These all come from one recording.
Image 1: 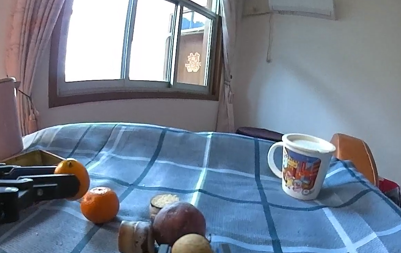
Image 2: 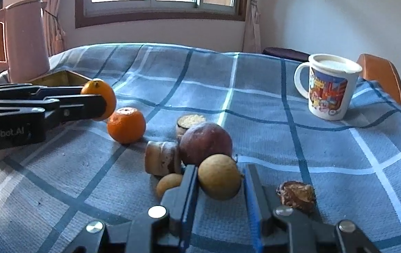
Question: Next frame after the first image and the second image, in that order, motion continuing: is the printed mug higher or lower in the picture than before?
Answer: Higher

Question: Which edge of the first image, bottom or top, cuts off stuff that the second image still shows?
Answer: Bottom

